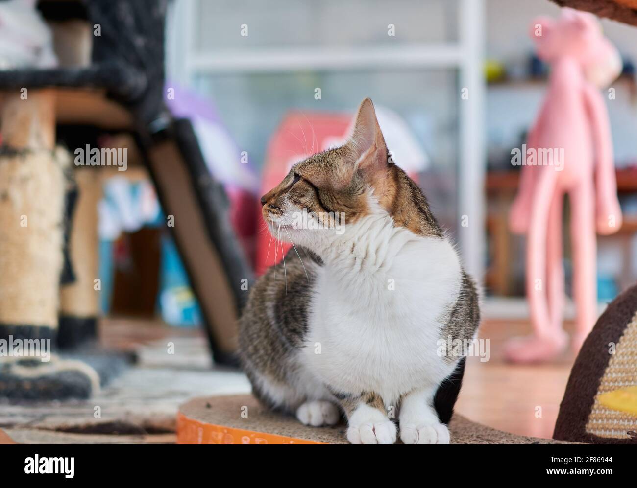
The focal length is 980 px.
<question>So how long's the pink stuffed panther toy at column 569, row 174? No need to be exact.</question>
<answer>It's 0.7 m long.</answer>
